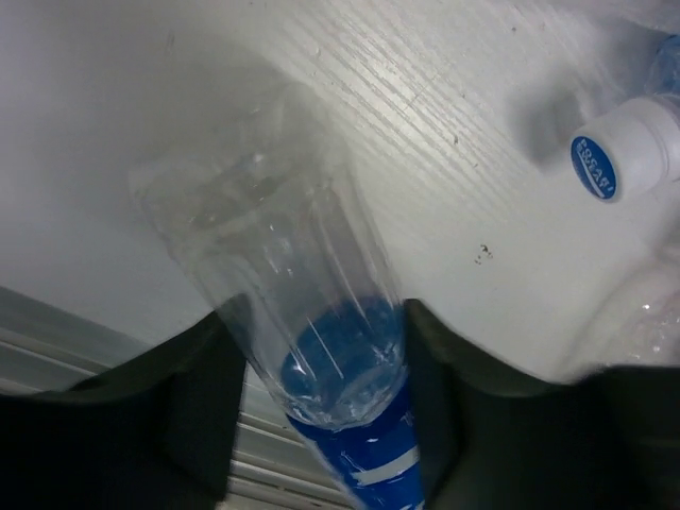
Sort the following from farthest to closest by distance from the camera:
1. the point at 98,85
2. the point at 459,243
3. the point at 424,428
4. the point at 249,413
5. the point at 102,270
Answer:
the point at 249,413 → the point at 459,243 → the point at 102,270 → the point at 98,85 → the point at 424,428

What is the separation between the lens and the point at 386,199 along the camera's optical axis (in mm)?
166

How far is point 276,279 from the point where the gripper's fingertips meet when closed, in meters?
0.021

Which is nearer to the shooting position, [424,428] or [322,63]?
[424,428]

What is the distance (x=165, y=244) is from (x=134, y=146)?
37mm

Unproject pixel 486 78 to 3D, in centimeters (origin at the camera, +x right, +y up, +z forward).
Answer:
(5.2, 6.7, 15.1)

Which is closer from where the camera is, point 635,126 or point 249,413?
point 635,126

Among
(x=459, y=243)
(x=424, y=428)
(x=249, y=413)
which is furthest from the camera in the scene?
(x=249, y=413)

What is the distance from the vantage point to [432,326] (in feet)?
0.363

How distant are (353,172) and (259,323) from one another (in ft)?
0.215

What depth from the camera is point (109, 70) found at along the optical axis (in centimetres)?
12.7

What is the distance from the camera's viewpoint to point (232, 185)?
149 millimetres

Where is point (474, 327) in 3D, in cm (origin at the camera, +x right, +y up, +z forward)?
(6.6, -3.4, 20.9)

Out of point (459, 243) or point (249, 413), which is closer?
point (459, 243)

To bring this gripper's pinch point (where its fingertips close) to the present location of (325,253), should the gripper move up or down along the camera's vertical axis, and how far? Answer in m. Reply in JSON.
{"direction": "up", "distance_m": 0.019}

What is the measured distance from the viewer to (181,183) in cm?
14.7

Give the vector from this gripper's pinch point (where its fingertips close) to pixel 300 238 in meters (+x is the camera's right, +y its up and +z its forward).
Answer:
(-0.010, 0.025, 0.006)

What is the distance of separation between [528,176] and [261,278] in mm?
117

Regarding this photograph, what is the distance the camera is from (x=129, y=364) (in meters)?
0.087

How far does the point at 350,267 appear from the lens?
0.166m

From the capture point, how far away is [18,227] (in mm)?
144

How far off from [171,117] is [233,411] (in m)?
0.096

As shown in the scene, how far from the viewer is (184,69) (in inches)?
5.15

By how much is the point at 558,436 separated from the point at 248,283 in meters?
0.121

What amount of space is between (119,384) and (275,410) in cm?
14.9

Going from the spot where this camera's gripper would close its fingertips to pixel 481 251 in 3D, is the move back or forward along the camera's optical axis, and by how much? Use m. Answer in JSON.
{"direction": "forward", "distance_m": 0.038}

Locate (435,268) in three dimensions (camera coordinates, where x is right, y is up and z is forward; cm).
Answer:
(4.1, -0.3, 18.6)
